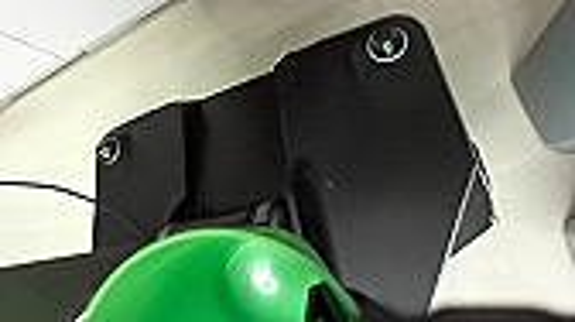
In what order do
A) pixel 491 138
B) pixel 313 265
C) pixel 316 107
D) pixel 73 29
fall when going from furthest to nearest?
pixel 73 29
pixel 491 138
pixel 316 107
pixel 313 265

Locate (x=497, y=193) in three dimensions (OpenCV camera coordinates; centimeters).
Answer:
(41.0, 6.4, 59.9)

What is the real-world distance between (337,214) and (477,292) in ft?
1.298

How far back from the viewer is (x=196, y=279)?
155mm

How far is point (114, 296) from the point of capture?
12.9cm

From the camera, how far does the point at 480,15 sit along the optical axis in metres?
0.653

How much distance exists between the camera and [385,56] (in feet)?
1.401

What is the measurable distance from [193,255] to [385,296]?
0.295m

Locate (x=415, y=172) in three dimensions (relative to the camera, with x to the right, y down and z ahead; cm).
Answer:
(16.1, 1.5, 38.5)

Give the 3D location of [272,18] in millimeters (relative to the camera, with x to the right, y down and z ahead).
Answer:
(-40, -387, 843)

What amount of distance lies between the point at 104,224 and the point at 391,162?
20.64 inches

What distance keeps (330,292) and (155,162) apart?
51.8cm

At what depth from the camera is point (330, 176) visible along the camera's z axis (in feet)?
1.379

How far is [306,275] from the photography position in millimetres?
153

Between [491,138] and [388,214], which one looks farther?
[491,138]

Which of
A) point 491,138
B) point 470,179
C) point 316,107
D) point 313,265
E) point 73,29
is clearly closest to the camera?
point 313,265

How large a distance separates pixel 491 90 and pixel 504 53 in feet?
0.271

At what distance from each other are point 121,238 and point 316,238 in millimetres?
370

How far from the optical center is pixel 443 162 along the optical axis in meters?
0.376

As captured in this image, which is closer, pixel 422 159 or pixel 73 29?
pixel 422 159

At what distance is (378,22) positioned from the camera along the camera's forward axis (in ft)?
1.456

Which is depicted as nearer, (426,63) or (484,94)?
(426,63)

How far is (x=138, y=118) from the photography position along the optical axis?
0.614 m
